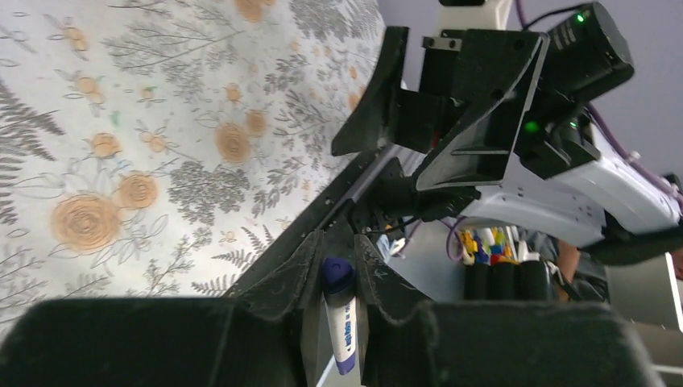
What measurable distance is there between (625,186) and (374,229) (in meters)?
0.312

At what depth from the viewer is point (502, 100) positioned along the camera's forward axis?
223mm

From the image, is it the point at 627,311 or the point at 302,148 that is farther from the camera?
the point at 627,311

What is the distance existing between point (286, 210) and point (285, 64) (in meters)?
0.184

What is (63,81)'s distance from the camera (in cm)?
23.6

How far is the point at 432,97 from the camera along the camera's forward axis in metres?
0.285

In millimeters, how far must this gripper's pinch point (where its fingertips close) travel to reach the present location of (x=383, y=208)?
398

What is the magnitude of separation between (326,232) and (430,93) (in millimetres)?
223

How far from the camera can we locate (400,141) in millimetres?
318

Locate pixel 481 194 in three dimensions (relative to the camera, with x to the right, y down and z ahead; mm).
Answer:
(183, -3, 457)

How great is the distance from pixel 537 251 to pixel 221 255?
148.3 cm

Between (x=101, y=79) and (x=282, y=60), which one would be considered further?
(x=282, y=60)

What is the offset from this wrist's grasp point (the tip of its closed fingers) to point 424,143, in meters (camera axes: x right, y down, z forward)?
(0.073, -0.065, 0.150)

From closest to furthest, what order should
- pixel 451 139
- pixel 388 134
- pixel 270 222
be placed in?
pixel 451 139, pixel 388 134, pixel 270 222

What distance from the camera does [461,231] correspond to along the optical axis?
871 millimetres

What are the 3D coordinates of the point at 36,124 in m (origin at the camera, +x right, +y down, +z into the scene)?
(-0.197, -0.047, 0.221)

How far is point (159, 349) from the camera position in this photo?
0.031 metres

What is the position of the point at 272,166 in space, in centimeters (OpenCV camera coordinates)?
(-7.9, -3.4, 38.7)

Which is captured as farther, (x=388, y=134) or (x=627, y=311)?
(x=627, y=311)

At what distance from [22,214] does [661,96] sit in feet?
2.809

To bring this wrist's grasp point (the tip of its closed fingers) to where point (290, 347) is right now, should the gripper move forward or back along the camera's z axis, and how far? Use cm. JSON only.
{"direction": "back", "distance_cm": 9.4}

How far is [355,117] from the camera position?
10.77 inches

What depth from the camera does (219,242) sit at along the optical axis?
0.317m

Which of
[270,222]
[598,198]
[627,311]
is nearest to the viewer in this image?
[270,222]

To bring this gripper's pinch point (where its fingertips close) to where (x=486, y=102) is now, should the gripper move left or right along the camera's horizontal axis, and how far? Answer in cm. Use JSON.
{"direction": "right", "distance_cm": 9.6}

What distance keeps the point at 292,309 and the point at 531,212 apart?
0.480m

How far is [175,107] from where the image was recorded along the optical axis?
0.989 feet
